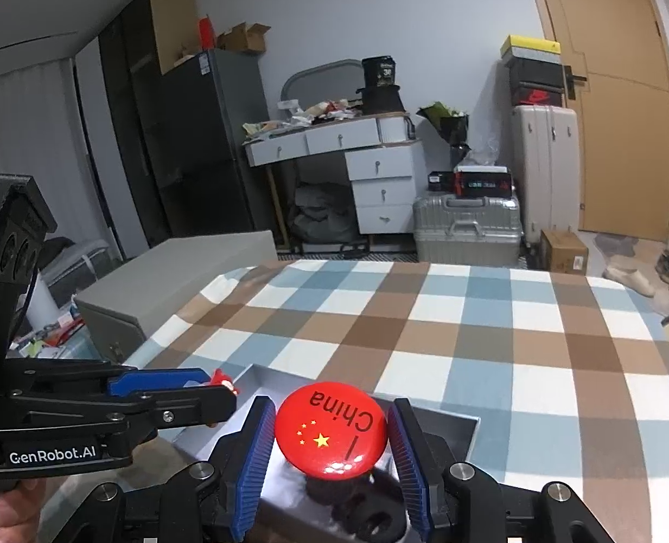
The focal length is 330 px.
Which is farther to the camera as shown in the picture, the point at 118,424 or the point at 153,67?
the point at 153,67

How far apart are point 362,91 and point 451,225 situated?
33.24 inches

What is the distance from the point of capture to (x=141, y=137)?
86.12 inches

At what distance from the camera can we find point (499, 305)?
15.19 inches

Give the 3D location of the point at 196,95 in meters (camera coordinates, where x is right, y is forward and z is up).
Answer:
(-0.856, 1.785, 1.146)

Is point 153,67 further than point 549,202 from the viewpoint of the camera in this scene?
Yes

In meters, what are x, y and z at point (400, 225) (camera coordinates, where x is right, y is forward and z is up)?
(0.345, 1.729, 0.248)

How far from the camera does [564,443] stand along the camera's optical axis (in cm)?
19.0

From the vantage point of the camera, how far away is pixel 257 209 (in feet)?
6.834

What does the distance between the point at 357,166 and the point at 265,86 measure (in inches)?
42.87

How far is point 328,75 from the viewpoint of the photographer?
1858 mm

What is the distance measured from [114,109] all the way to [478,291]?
3.061 metres

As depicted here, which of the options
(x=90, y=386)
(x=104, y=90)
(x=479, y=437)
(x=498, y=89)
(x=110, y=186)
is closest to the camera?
(x=90, y=386)

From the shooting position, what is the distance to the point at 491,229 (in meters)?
1.289

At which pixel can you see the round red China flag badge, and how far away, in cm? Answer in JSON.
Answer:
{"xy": [331, 439], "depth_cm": 10.7}

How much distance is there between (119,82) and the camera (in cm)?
203.1

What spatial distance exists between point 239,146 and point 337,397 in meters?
2.068

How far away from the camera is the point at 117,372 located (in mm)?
152
